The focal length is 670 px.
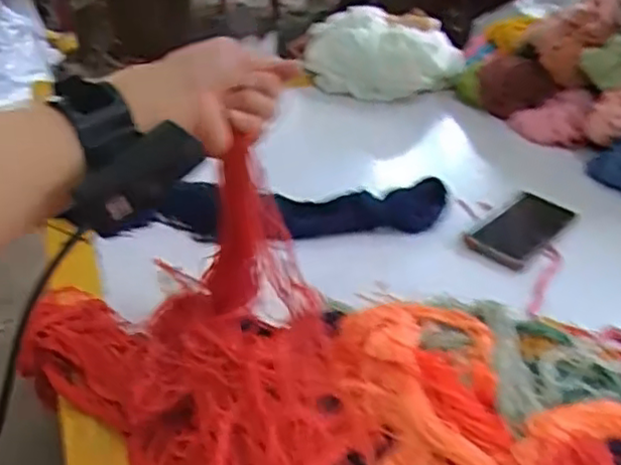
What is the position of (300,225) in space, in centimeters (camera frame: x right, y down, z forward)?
(-1.1, -0.7, 73.6)

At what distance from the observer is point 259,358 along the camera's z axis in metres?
0.471

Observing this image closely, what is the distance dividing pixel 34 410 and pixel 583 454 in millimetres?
955

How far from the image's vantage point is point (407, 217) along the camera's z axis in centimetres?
77.2

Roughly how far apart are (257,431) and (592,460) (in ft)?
0.640

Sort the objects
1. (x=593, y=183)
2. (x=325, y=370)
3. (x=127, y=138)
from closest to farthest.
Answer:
(x=127, y=138)
(x=325, y=370)
(x=593, y=183)

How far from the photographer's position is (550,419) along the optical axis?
1.463ft

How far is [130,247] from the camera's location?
27.02 inches

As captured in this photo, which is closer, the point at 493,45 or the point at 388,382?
the point at 388,382

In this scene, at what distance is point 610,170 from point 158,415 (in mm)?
681

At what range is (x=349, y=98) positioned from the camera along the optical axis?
109.5cm

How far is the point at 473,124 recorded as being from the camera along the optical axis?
1068 millimetres

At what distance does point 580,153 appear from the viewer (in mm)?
1006

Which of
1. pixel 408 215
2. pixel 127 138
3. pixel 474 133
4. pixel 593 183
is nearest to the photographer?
pixel 127 138

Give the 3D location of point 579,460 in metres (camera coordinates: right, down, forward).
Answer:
(0.152, 0.130, 0.403)

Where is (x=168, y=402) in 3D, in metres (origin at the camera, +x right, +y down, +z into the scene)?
(-0.096, 0.115, 0.450)

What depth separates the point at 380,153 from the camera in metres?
1.080

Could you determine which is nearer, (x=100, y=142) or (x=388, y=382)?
(x=100, y=142)

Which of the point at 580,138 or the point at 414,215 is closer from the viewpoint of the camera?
the point at 414,215

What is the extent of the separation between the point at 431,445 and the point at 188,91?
0.898 feet

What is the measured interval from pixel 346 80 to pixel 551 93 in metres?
0.314

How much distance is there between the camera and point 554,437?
430mm

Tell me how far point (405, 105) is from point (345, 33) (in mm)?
168
